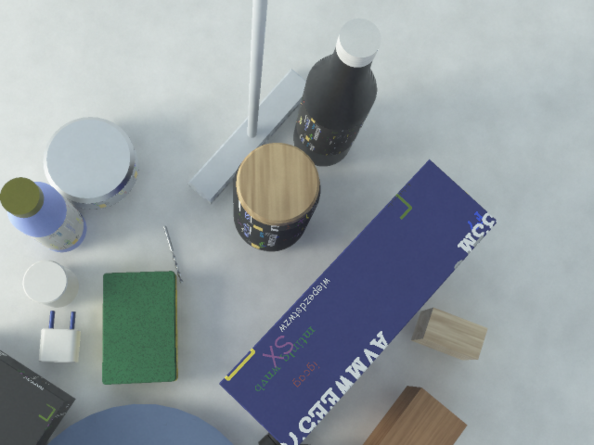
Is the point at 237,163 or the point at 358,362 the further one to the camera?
the point at 237,163

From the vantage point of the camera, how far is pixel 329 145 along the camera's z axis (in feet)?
2.162

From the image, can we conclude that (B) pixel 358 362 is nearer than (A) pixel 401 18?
Yes

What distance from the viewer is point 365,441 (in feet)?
2.231

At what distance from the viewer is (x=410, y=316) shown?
42.3cm

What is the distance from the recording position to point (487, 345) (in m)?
0.709

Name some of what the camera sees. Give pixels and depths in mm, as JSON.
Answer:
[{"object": "block", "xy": [449, 334], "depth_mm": 659}, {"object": "sponge", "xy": [139, 327], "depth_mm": 660}]

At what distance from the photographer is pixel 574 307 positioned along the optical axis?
2.373 ft

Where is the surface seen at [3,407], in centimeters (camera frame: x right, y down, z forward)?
(-25.3, 16.0, 62.1)

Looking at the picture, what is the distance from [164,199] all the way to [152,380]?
176 mm

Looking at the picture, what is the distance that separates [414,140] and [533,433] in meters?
0.311

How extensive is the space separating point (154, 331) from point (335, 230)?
0.201m

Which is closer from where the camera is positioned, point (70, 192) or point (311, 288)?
point (311, 288)

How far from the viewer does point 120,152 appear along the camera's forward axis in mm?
681

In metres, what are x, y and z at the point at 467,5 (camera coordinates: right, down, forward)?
(0.184, -0.235, 0.779)

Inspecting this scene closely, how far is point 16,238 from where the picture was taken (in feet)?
2.269

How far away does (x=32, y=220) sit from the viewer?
1.896ft

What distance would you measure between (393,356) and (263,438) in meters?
0.146
